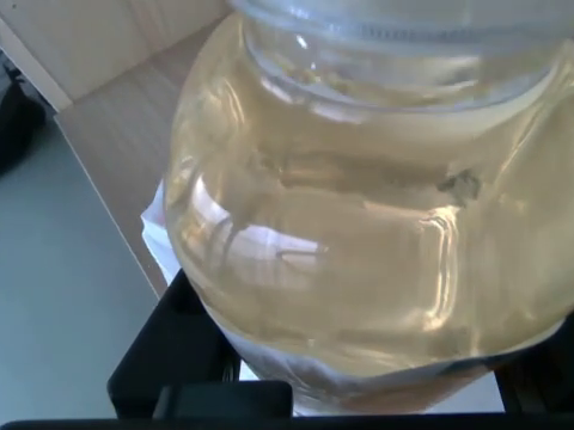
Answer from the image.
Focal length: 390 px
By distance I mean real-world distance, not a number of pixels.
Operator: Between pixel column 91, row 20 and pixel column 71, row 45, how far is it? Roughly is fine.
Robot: 4 cm.
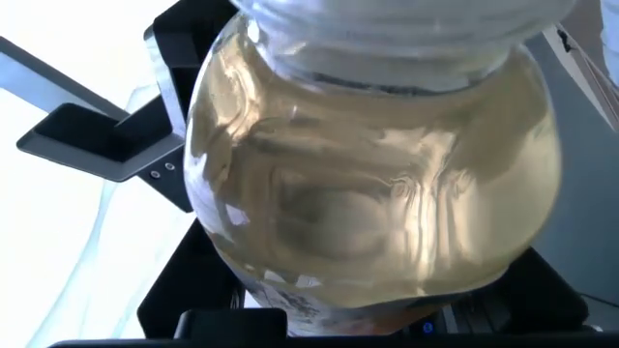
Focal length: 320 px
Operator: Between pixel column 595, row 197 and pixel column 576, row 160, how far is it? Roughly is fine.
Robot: 19 cm.
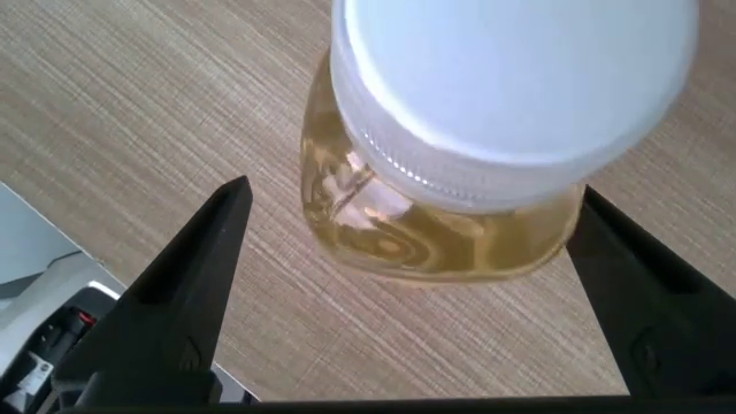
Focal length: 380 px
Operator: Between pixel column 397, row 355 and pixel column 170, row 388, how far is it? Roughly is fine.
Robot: 16 cm.
